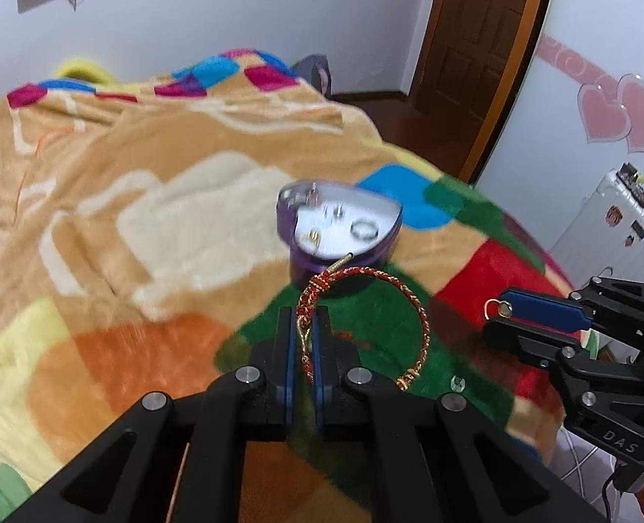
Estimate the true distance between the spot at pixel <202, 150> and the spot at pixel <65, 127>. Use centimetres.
Around 34.6 centimetres.
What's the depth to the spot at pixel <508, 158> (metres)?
1.002 metres or so.
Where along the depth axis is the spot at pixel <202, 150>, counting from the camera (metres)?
The spot at pixel <202, 150> sits about 0.288 metres away.
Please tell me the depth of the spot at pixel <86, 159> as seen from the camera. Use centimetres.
Roughly 24.8 centimetres from the viewpoint.
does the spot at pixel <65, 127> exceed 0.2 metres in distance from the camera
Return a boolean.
True
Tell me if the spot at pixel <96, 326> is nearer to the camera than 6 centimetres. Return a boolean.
False
